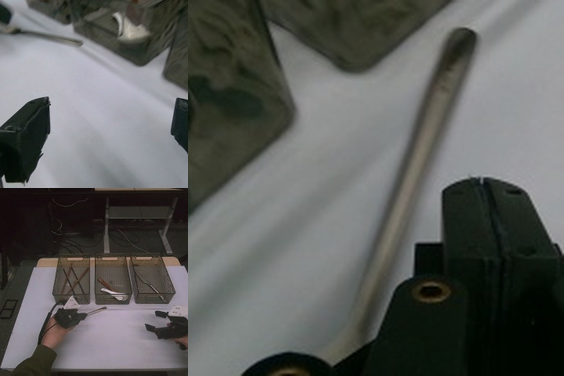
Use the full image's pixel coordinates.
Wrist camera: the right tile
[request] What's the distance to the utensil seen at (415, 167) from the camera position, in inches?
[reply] approx. 6.3 inches
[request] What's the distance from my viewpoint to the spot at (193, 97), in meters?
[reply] approx. 0.134 meters
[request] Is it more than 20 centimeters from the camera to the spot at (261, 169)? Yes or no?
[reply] no
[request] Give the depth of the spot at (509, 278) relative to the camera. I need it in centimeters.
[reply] approx. 7.5 centimeters
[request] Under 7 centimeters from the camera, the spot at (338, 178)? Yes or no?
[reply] no
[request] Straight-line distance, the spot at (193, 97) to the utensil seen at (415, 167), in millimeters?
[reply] approx. 70 millimeters
